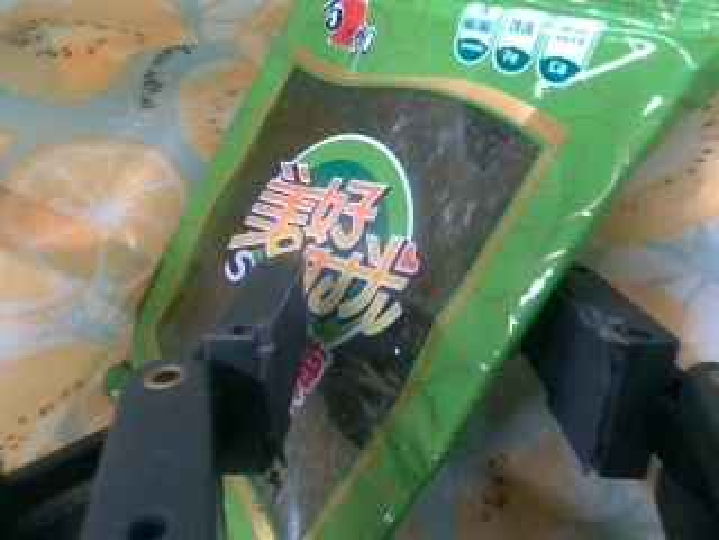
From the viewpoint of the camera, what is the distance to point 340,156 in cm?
10.1

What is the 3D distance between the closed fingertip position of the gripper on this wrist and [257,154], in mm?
52

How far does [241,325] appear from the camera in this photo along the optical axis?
0.073m

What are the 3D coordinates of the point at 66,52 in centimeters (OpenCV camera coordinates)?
(-7.6, -5.7, 12.7)

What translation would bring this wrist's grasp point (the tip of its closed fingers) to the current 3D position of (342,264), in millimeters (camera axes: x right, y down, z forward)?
(-14, -8, -17)

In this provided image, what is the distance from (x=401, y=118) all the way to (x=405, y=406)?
5.3 centimetres

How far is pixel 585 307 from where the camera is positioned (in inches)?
3.08

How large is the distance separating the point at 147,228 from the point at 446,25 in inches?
3.59

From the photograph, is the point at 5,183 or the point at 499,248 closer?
the point at 499,248

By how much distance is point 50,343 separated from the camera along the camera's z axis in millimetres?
131

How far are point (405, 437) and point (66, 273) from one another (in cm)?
10.4

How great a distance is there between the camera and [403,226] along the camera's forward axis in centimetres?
9.0

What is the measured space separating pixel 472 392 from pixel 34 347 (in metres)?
0.116

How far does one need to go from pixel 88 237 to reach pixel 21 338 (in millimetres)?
31

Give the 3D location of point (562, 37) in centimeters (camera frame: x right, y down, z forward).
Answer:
(3.3, -3.8, 7.8)

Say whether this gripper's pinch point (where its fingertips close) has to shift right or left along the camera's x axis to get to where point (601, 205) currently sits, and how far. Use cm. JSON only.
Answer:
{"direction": "right", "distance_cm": 2.4}

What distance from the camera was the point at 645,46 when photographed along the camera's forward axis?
0.235 feet

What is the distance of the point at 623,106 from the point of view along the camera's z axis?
0.071 m

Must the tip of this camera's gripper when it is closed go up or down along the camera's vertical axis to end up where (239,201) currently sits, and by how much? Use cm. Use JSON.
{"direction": "up", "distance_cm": 2.3}

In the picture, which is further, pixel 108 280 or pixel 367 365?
pixel 108 280

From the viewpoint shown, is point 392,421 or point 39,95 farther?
point 39,95

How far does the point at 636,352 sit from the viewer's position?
6.9 centimetres

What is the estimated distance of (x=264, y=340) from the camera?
0.071 metres

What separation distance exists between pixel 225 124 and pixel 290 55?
1.45 inches

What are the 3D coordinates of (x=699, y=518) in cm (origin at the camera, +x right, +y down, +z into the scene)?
(4.3, 3.2, 6.1)
